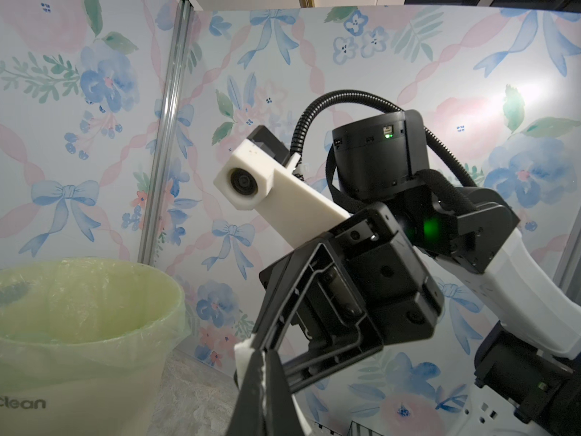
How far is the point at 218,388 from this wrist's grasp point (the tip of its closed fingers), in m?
0.660

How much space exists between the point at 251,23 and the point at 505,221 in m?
0.733

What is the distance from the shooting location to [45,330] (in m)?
0.355

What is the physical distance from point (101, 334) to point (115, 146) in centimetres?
43.7

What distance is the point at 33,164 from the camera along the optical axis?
44.6 centimetres

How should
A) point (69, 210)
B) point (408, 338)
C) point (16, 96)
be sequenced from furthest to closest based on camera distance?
1. point (69, 210)
2. point (16, 96)
3. point (408, 338)

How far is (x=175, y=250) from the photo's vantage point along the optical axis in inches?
30.02

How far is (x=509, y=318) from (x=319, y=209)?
28.2 cm

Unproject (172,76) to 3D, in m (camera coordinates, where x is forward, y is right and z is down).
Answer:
(0.709, -0.359, -0.400)

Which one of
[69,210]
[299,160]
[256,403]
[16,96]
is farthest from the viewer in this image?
[69,210]

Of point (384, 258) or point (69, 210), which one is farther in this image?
point (69, 210)

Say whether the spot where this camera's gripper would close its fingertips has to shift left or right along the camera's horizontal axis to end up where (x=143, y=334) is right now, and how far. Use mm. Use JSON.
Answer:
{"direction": "left", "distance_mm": 171}

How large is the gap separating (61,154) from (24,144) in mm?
65

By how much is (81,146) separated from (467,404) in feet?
2.758

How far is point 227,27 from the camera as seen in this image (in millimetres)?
689

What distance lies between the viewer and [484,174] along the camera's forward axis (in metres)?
0.568

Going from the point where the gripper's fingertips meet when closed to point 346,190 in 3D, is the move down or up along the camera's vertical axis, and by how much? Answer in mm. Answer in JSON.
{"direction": "up", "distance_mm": 75}

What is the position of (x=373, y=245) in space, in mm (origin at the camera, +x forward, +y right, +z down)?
(140, 45, 15)

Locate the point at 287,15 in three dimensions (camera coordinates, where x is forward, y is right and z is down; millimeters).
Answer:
(644, -11, -492)

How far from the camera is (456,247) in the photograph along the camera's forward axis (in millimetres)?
216

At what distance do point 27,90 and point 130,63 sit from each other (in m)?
0.247

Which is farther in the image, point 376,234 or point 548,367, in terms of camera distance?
point 548,367

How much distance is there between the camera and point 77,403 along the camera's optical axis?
0.819 feet

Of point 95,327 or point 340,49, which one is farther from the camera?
point 340,49

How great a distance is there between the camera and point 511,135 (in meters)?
0.556

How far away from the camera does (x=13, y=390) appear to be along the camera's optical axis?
0.726 feet

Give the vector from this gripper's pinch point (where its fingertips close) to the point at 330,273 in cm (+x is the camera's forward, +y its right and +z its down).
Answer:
(4.5, 3.2, -2.3)
